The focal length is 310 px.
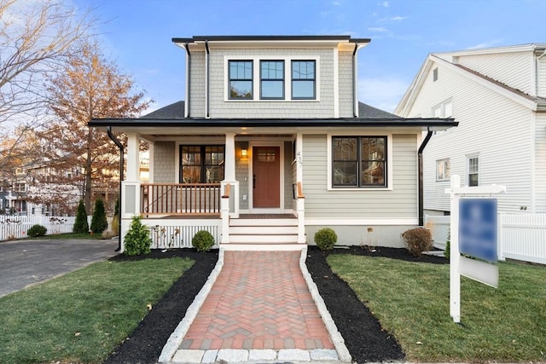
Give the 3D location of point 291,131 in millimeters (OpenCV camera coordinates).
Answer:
(555, -1522, 9258)

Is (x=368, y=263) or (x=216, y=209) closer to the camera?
(x=368, y=263)

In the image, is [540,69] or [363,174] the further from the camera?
[540,69]

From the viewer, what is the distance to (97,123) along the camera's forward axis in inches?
329

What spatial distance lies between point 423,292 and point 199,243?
5443mm

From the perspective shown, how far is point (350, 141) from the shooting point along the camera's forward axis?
940 cm

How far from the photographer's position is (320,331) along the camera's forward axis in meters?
3.68

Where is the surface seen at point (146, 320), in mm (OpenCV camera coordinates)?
(-1616, 1774, 3906)

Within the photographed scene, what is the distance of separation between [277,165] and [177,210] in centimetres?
379

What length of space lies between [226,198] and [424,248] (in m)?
5.40

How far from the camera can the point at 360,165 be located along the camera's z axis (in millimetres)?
9336

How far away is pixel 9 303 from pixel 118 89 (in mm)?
14004

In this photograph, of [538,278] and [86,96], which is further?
[86,96]

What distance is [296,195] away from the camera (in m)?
9.61

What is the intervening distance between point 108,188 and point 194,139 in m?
8.87

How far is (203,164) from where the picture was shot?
1091cm

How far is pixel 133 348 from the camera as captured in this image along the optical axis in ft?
10.6

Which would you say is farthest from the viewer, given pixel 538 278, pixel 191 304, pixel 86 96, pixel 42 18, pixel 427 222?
pixel 86 96

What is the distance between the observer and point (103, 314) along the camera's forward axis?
4070mm

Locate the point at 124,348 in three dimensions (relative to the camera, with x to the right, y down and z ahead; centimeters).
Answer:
(-158, 176, 324)

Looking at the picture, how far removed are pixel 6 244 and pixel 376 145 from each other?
13.6 m

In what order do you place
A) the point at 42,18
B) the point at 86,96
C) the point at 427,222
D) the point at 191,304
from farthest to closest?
1. the point at 86,96
2. the point at 427,222
3. the point at 42,18
4. the point at 191,304

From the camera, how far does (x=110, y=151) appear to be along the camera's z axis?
15.6 m
